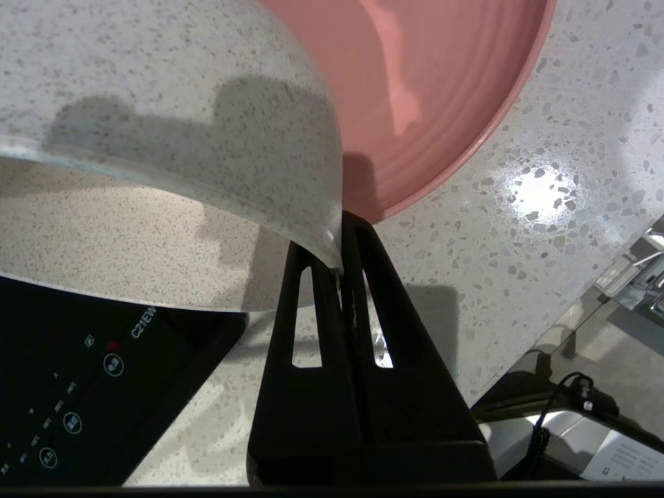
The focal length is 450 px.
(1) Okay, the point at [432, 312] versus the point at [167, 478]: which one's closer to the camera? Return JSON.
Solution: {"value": "point at [432, 312]"}
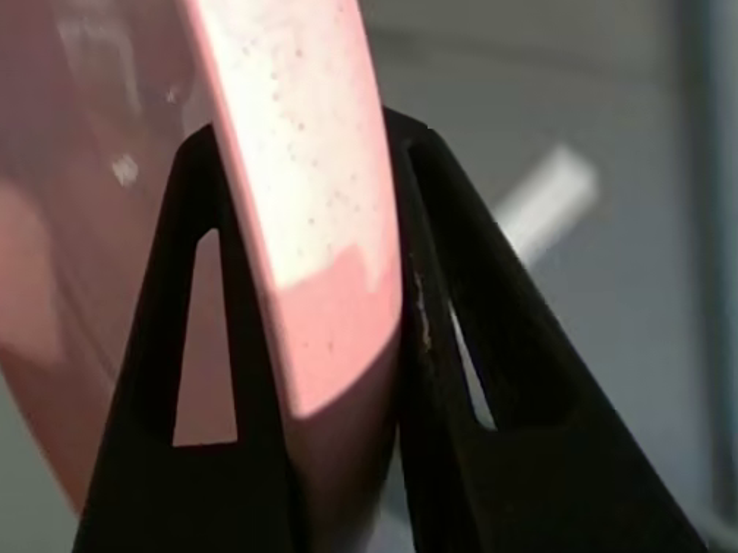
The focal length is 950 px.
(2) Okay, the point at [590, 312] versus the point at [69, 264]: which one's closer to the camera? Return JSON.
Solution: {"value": "point at [69, 264]"}
